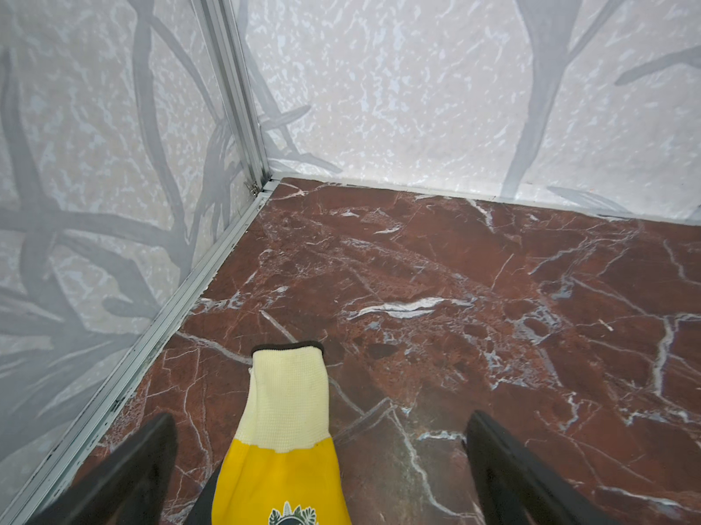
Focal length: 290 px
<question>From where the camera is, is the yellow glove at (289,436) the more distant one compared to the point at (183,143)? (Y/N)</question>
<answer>N</answer>
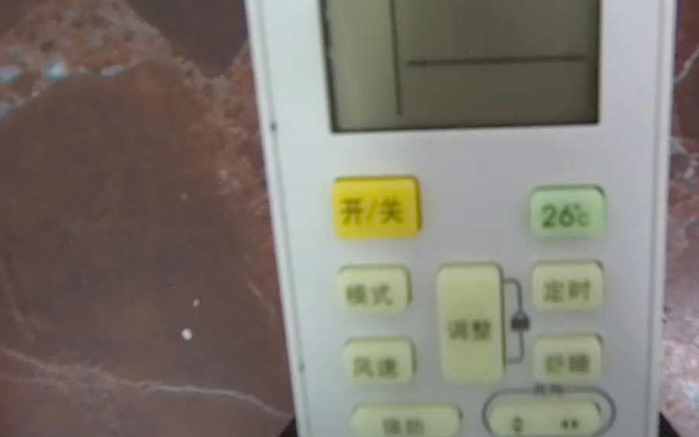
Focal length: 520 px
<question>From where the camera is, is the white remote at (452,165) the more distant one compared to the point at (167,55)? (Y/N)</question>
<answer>N</answer>
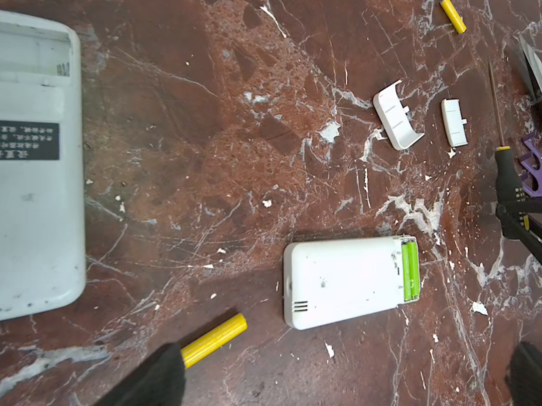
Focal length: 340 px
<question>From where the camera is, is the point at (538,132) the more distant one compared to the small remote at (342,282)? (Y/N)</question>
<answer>Y</answer>
